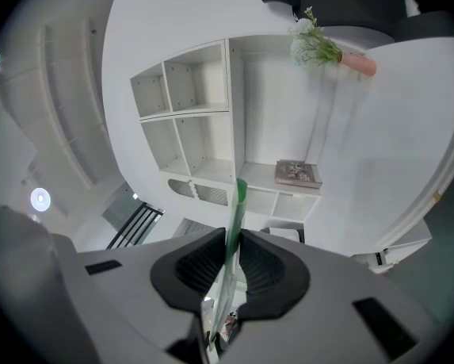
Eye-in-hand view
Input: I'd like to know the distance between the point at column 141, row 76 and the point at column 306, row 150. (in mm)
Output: ~1160 mm
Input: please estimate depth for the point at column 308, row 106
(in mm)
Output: ~498 mm
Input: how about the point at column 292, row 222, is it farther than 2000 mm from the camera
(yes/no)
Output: No
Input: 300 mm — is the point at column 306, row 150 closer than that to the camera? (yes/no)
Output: No
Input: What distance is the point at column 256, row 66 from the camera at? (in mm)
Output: ~459 mm
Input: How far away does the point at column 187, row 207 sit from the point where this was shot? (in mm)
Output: ~1816 mm
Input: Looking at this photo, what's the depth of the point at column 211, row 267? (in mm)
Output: ~94 mm
